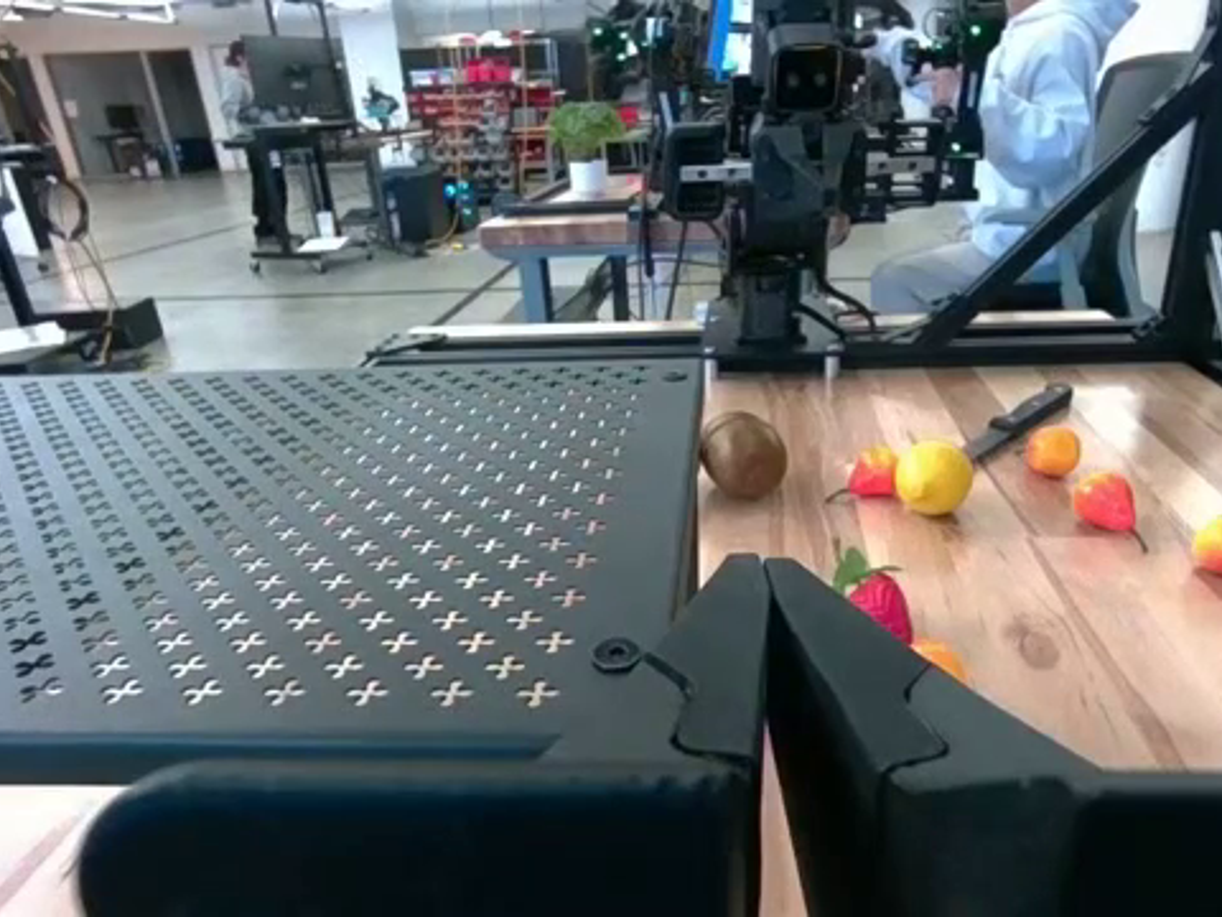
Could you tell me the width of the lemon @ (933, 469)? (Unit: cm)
4.2cm
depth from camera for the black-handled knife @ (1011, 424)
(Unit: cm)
59.8cm
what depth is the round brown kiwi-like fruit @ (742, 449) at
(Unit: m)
0.511m
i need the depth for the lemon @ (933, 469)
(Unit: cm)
47.9cm
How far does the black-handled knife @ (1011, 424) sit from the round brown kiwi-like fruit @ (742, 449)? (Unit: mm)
221mm
